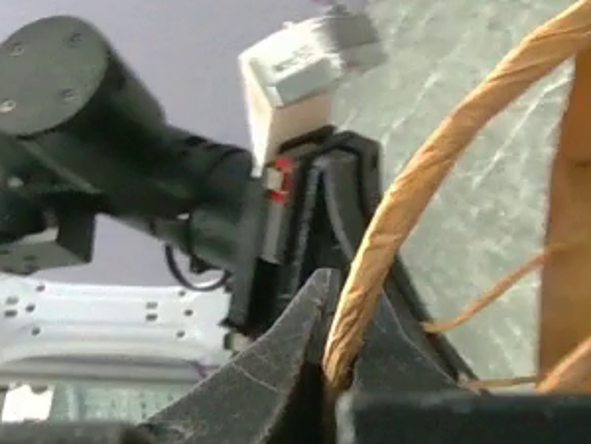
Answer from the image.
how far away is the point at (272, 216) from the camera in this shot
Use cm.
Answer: Approx. 32.7 centimeters
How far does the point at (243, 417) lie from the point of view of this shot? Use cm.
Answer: Approx. 8.0 centimeters
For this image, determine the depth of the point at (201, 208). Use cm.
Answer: Approx. 35.5 centimeters
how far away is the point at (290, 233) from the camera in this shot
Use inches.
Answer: Approx. 12.8 inches
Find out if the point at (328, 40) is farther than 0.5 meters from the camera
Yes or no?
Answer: No
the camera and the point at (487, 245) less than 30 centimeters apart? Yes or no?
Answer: No
